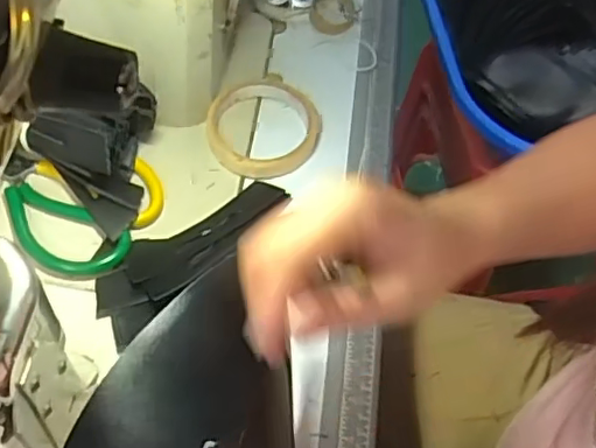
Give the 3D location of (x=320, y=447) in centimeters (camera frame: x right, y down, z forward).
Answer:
(1.3, 13.8, 42.2)

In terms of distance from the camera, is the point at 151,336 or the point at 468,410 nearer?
the point at 151,336

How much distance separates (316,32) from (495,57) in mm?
216

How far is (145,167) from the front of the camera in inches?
20.01

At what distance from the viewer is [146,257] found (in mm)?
471

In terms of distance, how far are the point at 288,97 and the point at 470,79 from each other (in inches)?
10.04

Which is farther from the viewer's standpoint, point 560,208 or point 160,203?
point 160,203

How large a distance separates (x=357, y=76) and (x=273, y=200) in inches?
5.96

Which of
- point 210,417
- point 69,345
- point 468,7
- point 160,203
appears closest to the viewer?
point 210,417

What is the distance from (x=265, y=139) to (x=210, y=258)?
113 millimetres

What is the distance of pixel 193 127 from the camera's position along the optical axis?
54.3cm

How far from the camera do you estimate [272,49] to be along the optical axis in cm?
59.9

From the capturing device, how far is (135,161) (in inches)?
19.95

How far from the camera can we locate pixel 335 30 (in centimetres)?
60.6

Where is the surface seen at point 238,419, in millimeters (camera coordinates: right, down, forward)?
(-25, 81, 282)

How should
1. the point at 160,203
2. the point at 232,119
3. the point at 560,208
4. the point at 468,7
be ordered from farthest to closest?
the point at 468,7 → the point at 232,119 → the point at 160,203 → the point at 560,208

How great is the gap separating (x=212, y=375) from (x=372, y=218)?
0.314 ft

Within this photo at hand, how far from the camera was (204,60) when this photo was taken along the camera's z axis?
486 mm

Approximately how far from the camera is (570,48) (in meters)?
0.70

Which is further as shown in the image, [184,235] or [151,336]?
[184,235]

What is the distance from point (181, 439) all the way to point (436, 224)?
140mm

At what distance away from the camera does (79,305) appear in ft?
1.50

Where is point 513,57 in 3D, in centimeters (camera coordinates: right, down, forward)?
(22.7, -17.6, 70.3)
